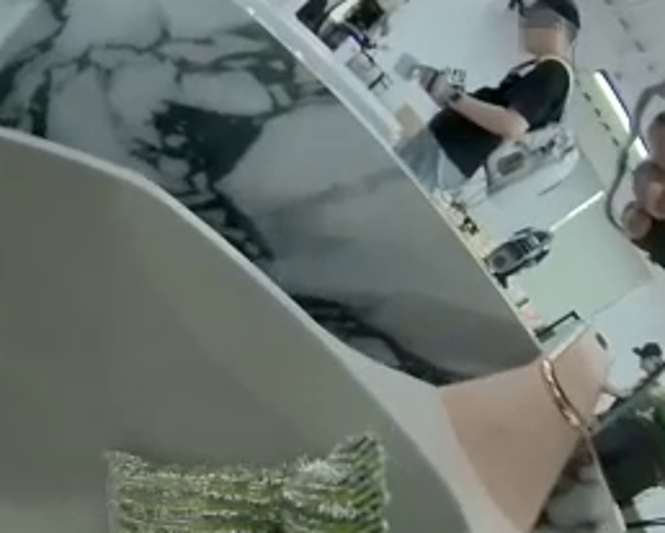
Q1. Which is the more faraway one, the spot at pixel (604, 498) or the spot at pixel (493, 490)?
A1. The spot at pixel (604, 498).

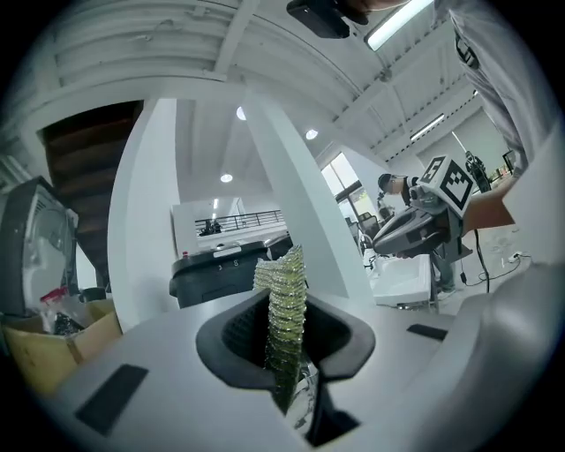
Q2. Which is the more faraway one, the spot at pixel (325, 252) or the scrubber at pixel (285, 283)?
A2. The spot at pixel (325, 252).

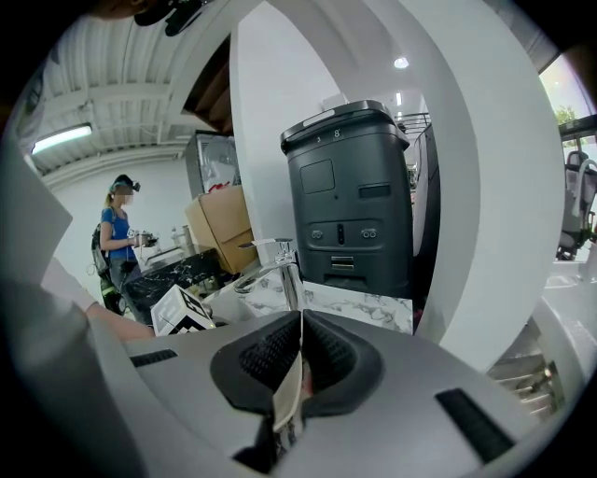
Q3. Which is the more faraway one, the spot at pixel (256, 135) or the spot at pixel (233, 147)?
A3. The spot at pixel (233, 147).

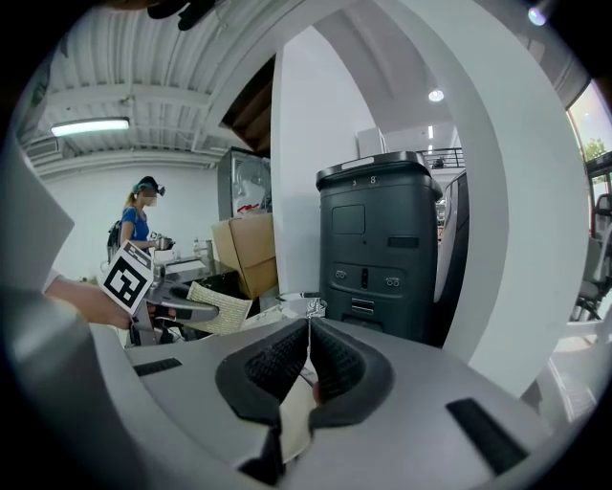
Q4. Which is the more faraway one, the spot at pixel (349, 174) or the spot at pixel (258, 280)?
A4. The spot at pixel (258, 280).

